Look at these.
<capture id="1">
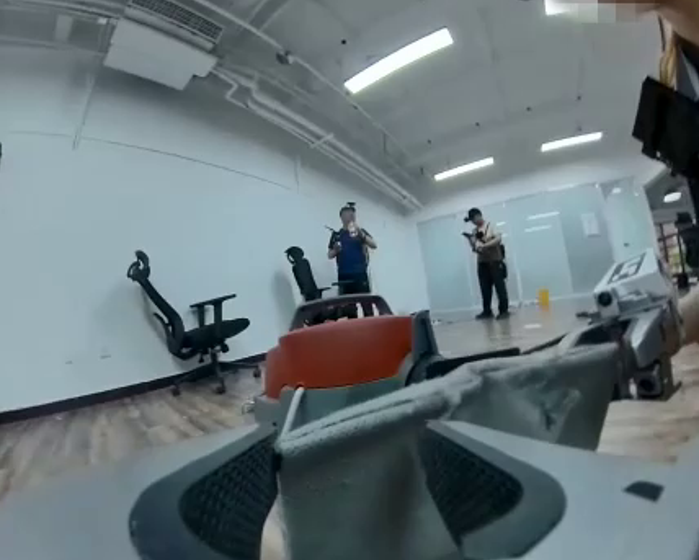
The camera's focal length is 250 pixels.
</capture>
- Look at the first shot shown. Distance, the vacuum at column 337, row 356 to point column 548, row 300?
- 16.2 ft
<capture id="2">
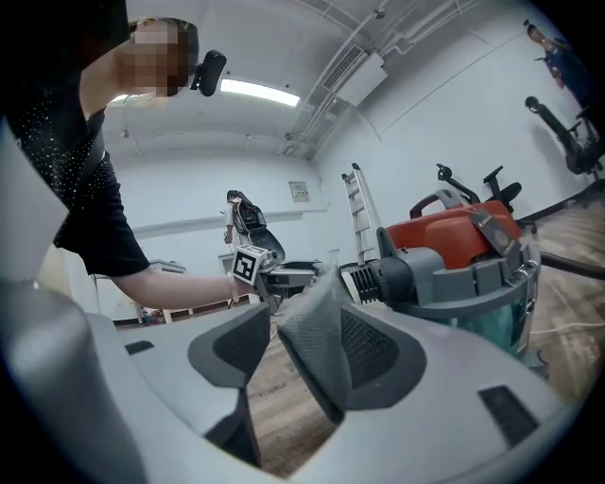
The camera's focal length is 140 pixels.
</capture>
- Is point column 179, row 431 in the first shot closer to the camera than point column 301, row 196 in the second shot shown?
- yes
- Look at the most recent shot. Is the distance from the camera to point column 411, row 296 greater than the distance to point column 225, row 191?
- no
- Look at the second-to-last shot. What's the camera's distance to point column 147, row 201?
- 6.0 ft
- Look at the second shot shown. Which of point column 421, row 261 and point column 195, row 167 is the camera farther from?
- point column 195, row 167
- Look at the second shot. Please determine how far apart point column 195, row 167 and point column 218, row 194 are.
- 2.6 ft
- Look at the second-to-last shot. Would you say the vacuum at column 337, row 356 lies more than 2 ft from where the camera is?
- no
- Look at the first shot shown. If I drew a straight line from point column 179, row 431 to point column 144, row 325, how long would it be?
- 4.0 ft
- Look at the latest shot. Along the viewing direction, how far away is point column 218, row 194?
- 7.8 ft
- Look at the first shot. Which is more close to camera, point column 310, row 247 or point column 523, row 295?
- point column 310, row 247
